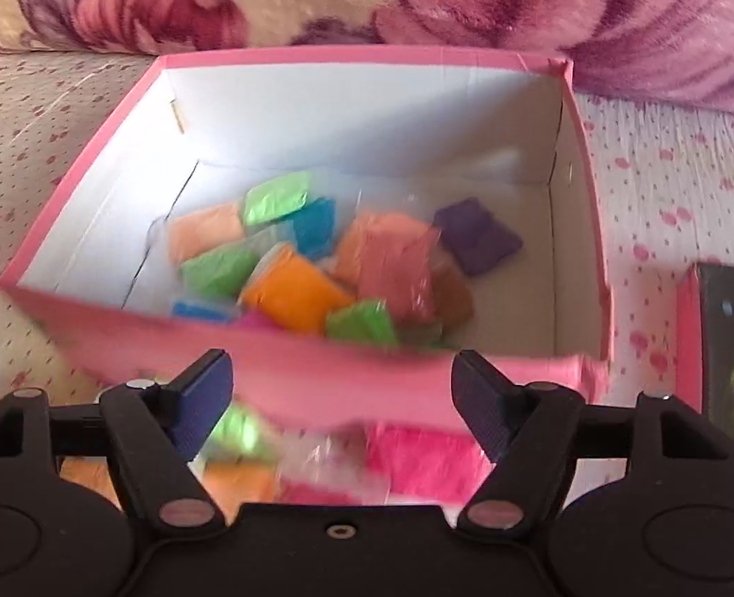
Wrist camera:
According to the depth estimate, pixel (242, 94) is 33.4 cm from the camera.
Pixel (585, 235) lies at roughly 22.7 cm from the camera.
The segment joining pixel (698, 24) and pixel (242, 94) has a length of 36.2 cm.
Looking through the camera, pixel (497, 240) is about 31.8 cm away.
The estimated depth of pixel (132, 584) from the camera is 4.6 cm.
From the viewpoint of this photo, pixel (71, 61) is 58.5 cm away.
